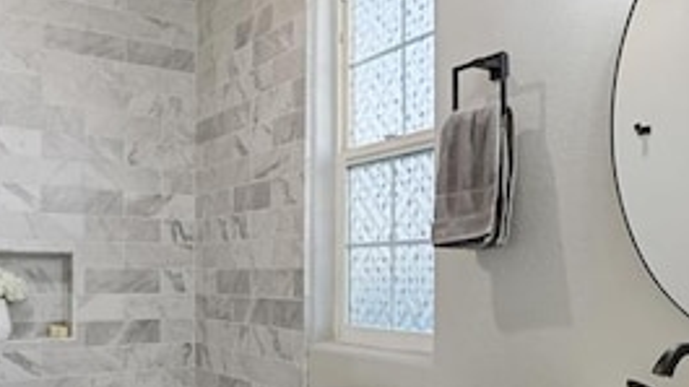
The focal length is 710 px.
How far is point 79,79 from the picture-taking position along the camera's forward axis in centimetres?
332

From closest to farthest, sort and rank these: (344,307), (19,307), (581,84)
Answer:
(581,84) → (344,307) → (19,307)

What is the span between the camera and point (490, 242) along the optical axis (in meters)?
1.74

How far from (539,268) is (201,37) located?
2357 millimetres

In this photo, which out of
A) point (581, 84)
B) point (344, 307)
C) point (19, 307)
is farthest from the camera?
point (19, 307)

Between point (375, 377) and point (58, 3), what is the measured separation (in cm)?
219

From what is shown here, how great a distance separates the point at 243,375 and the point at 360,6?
155 cm

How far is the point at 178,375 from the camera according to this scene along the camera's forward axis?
3.37 metres

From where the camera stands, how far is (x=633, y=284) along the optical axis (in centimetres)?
149

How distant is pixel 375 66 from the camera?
2588mm

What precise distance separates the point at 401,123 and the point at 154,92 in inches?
60.1

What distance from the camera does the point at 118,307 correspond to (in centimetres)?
329

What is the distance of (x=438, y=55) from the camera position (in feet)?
6.93

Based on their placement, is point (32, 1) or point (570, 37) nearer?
point (570, 37)

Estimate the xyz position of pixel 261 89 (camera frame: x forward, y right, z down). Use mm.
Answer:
(3008, -323, -401)

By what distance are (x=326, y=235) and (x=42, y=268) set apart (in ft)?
4.53

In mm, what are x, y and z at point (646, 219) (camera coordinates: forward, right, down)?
(1464, 639, 58)

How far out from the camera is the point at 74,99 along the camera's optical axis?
3295 millimetres

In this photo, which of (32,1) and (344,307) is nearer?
(344,307)

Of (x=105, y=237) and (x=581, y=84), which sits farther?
(x=105, y=237)

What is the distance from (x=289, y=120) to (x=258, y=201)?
39 cm

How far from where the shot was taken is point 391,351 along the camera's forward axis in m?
2.26

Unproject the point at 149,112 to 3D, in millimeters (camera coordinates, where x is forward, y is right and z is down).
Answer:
(3466, -885, -349)
